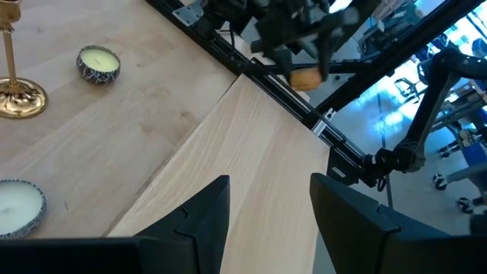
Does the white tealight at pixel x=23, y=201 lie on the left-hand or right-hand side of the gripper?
Looks like left.
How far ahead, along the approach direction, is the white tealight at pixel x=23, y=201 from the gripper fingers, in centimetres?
That'd be 12.0 cm.
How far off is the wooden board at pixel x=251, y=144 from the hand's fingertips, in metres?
About 0.214 m straight-line.
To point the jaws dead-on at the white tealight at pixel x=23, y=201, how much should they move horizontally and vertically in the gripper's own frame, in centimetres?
Move the gripper 24.3 cm to the left and 9.2 cm down.
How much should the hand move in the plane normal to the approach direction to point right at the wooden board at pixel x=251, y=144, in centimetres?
Aligning the claw with the wooden board at pixel x=251, y=144 in the gripper frame takes 0.3 cm to the left and 6.1 cm down.
